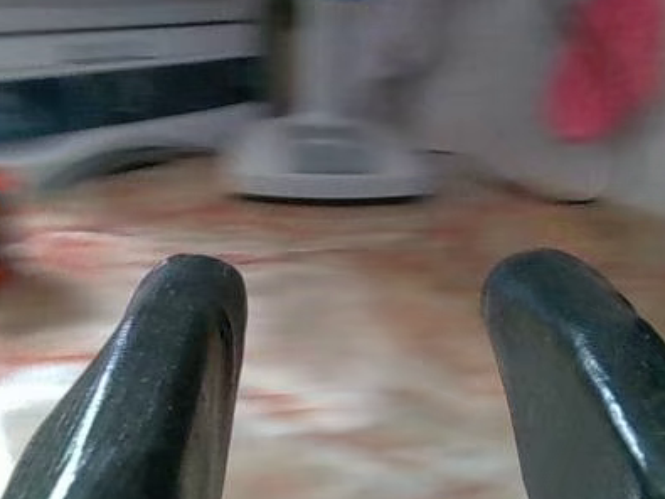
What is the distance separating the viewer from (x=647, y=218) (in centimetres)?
77.9

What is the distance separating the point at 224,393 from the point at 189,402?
1.1 cm

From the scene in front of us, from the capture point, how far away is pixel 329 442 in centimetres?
37.8

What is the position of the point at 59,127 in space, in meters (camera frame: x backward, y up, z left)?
(-0.898, 0.163, 0.363)

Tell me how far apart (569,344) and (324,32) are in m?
0.79

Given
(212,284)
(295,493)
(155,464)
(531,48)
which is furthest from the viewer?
(531,48)

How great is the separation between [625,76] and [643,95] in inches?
1.23

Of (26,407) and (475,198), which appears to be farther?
(475,198)

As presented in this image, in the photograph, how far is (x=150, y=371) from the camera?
0.220ft

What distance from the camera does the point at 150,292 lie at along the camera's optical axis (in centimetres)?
8.7

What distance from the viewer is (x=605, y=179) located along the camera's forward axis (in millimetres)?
889

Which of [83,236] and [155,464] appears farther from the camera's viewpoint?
[83,236]

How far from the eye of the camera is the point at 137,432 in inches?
2.39

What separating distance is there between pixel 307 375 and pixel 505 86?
25.16 inches

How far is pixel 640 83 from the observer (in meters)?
0.81

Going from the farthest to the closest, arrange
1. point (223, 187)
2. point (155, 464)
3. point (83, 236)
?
point (223, 187)
point (83, 236)
point (155, 464)

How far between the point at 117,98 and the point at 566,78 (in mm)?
600

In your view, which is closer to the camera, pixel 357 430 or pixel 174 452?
pixel 174 452

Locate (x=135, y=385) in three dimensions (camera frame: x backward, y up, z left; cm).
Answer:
(-6.5, -1.3, 1.9)

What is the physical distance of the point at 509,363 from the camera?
3.94 inches

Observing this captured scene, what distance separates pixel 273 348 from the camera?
46.5cm

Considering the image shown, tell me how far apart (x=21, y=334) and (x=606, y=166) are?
0.73m

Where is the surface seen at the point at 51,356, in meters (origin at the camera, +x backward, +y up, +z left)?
(-0.442, -0.070, 0.184)
